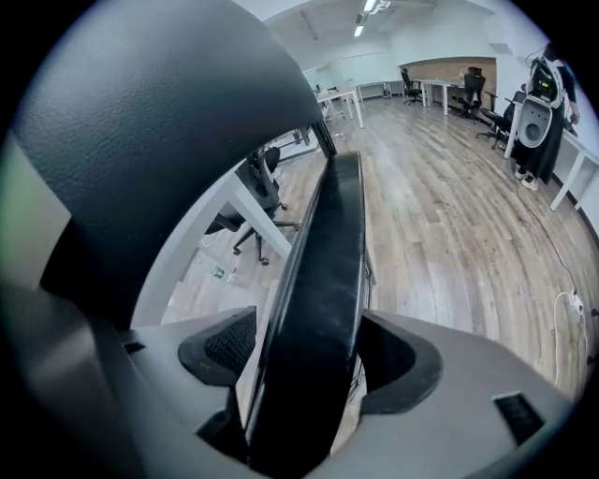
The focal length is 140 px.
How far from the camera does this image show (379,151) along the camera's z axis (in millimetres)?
1484

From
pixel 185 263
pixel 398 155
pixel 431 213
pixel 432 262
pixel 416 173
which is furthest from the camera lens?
pixel 398 155

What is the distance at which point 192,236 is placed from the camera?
0.698 ft

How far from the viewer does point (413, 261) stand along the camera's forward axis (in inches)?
27.03

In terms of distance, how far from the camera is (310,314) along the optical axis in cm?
9.3

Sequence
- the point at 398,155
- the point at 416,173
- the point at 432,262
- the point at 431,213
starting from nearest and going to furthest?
the point at 432,262, the point at 431,213, the point at 416,173, the point at 398,155

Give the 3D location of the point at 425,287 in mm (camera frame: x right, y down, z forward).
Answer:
(642, 256, 580)

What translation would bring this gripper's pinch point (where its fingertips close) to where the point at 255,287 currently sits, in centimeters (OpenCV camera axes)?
(-39.1, 35.6, 100.9)

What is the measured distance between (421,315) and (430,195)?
887mm

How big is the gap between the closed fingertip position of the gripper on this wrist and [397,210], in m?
1.104

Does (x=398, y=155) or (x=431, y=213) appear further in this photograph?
(x=398, y=155)

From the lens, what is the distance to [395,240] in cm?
80.8

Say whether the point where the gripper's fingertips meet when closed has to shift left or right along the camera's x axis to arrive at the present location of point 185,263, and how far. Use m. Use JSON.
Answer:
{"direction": "left", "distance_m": 0.200}

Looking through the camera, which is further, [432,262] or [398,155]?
[398,155]

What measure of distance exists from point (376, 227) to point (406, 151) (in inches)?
48.26

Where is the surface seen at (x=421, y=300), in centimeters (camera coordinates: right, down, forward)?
(60.4, 31.5, 55.7)

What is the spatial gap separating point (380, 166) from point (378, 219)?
2.578 ft

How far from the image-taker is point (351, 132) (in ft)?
7.464

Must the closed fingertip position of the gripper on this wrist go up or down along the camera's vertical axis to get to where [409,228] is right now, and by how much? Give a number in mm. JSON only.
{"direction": "up", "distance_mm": 123}

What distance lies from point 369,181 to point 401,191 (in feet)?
1.094

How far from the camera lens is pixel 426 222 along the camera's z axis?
2.504ft

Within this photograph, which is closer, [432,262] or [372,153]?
[432,262]

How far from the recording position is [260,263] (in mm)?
1255

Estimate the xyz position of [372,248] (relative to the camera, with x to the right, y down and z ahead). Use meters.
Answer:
(0.443, 0.059, 0.851)

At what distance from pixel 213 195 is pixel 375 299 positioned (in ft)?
2.684

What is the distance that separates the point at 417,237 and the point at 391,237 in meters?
0.170

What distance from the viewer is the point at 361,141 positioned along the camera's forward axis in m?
1.845
